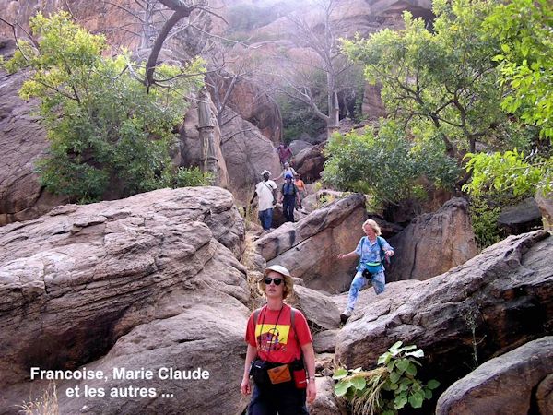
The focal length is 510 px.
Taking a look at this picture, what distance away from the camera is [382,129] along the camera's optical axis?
1307 centimetres

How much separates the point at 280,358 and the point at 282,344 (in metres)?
0.10

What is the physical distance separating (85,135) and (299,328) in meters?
8.17

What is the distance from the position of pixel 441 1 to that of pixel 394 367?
1035 cm

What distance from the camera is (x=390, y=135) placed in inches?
510

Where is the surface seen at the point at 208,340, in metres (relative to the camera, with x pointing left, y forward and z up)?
(0.75, 5.67, -1.47)

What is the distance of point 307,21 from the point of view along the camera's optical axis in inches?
1265

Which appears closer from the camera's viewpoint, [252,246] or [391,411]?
[391,411]

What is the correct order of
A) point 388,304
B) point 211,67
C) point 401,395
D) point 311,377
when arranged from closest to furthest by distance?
1. point 311,377
2. point 401,395
3. point 388,304
4. point 211,67

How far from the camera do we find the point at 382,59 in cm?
1292

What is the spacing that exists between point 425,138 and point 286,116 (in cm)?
1734

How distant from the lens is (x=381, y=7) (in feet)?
100

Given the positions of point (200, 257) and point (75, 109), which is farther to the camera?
point (75, 109)

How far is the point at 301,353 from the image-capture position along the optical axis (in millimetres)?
4004

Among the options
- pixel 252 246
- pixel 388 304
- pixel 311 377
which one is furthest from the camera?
pixel 252 246

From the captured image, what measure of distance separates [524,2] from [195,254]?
4.80 meters

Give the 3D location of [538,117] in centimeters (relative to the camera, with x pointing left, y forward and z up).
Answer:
(-245, 481, 84)

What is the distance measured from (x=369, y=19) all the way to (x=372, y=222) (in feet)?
83.0

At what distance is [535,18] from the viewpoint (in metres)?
4.64

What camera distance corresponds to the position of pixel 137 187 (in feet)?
35.3

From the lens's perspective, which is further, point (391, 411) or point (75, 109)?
point (75, 109)

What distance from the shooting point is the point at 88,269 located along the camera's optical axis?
6.03 m

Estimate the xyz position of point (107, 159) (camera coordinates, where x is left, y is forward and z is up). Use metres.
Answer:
(3.51, 10.69, 1.00)
